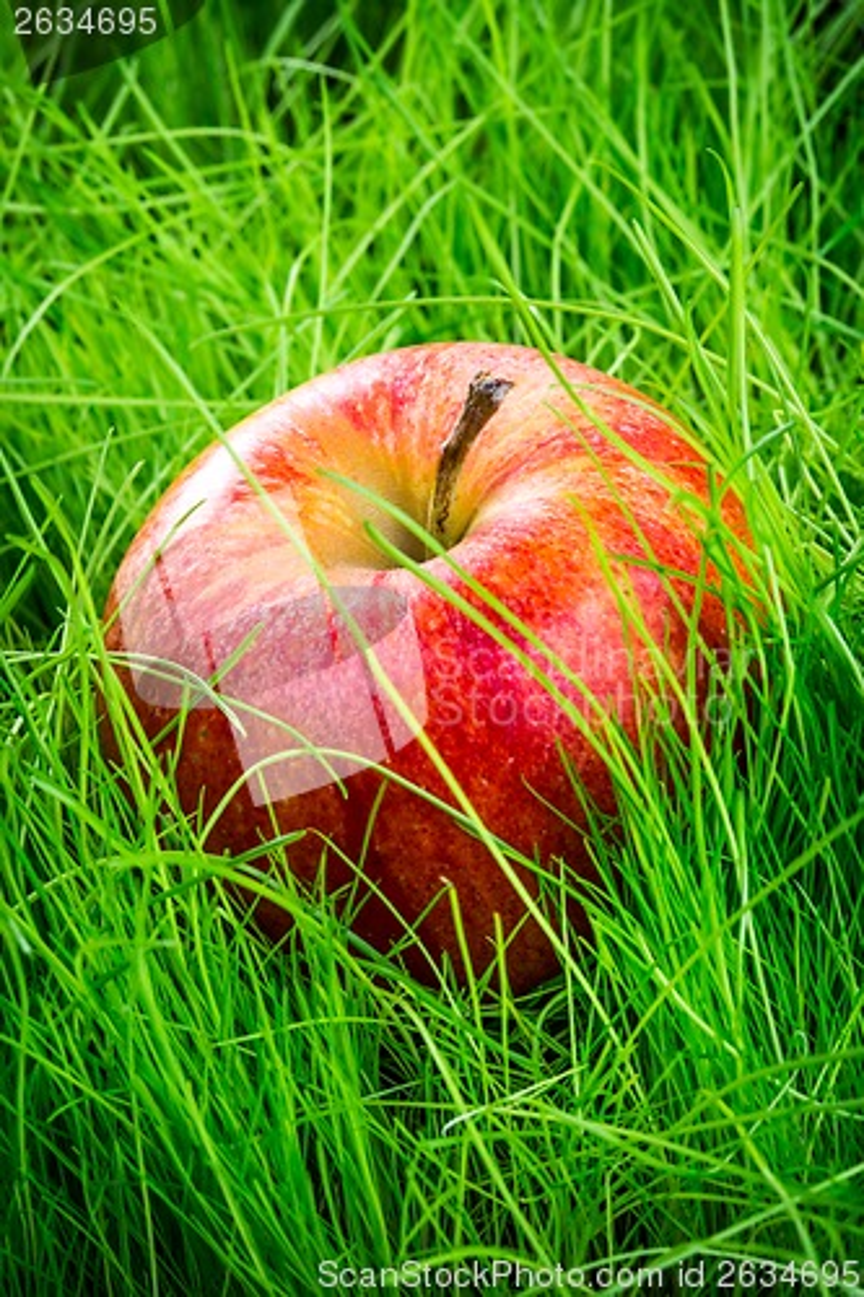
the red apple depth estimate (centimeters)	31.8
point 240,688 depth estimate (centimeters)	32.4
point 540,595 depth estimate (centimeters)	31.9
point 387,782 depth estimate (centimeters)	31.6
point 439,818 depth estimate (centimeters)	31.6
